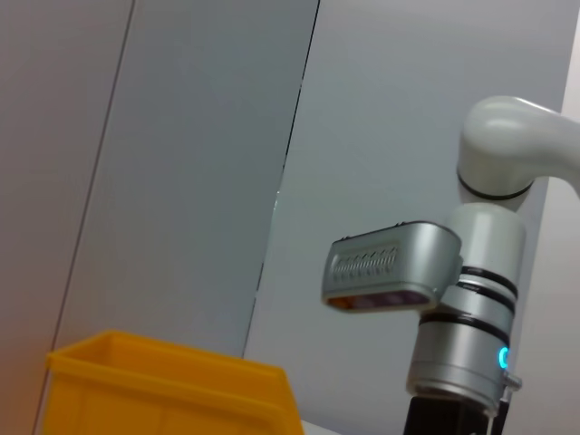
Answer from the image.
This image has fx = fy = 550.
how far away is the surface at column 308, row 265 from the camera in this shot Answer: 88.4 centimetres, roughly.
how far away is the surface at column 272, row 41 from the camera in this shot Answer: 79.7 centimetres, roughly.
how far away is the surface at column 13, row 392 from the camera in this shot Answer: 48.6 centimetres, roughly.
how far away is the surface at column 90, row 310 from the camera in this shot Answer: 55.3 centimetres, roughly.
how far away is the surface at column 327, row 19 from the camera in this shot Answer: 92.2 centimetres, roughly.
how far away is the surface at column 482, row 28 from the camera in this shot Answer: 86.0 centimetres, roughly.
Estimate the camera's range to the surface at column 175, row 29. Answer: Looks like 59.6 centimetres.
